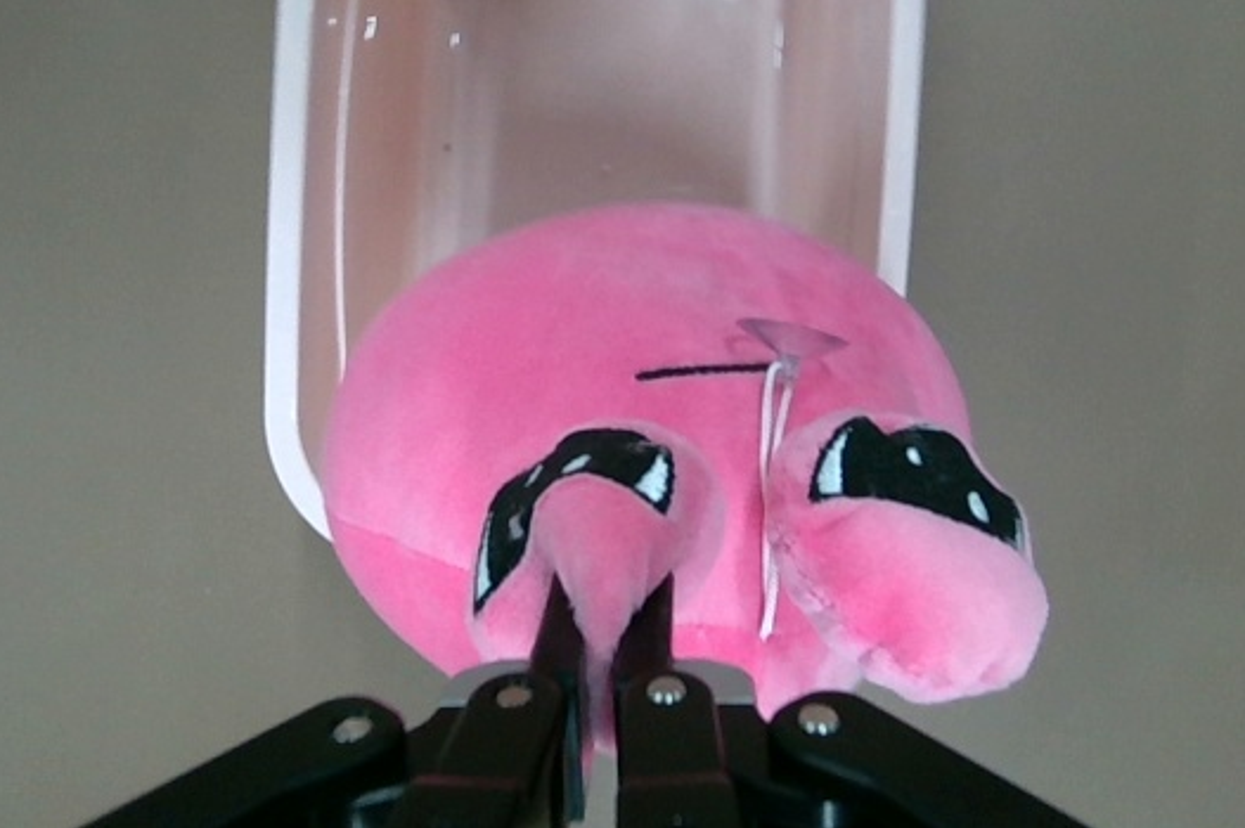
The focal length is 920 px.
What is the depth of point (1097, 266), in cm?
49.5
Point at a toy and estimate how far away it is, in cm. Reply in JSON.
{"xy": [623, 396], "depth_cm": 19.7}
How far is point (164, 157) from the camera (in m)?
0.465
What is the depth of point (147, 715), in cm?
47.7
